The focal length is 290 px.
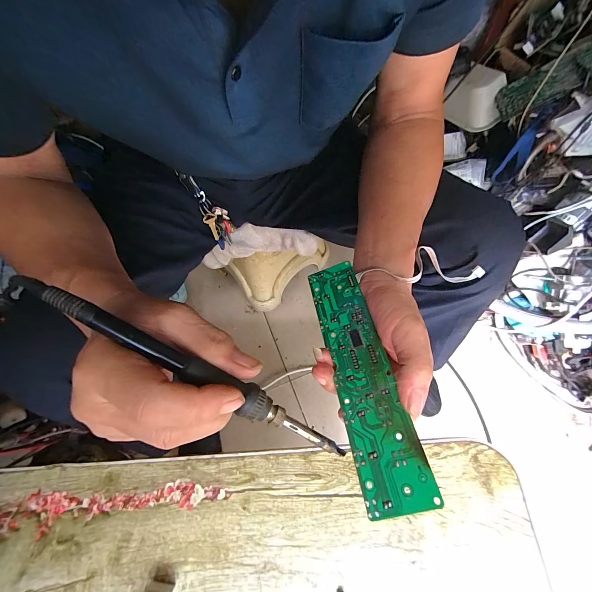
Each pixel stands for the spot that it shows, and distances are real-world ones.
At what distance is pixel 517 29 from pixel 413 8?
0.80 m

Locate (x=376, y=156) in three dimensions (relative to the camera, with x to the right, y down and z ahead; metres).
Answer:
(0.096, -0.167, 0.343)

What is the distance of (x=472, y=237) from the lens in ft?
1.08

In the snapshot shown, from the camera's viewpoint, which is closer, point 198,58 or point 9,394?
point 198,58

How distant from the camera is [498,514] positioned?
0.25 m

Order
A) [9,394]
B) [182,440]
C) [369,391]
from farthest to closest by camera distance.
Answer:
1. [9,394]
2. [369,391]
3. [182,440]

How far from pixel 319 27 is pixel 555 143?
0.82 m

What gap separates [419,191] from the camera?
12.36 inches

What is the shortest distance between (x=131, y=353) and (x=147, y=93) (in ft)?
0.77

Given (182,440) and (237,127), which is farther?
(237,127)

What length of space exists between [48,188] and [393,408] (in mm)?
381

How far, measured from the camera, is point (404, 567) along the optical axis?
0.793 feet

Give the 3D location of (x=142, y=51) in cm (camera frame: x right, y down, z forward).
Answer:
(-12.3, -19.6, 23.0)

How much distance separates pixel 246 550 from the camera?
0.24 metres

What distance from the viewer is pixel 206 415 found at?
152 mm

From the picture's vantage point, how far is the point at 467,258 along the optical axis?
1.078ft

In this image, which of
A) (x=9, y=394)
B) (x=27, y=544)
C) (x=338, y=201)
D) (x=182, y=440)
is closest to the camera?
(x=182, y=440)

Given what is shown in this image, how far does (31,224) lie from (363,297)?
0.31 metres

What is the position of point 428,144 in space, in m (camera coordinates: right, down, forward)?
(0.154, -0.176, 0.332)

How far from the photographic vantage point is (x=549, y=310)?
0.77 m

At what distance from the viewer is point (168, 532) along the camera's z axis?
249 millimetres

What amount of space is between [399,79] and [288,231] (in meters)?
0.31

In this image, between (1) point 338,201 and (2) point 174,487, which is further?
(1) point 338,201
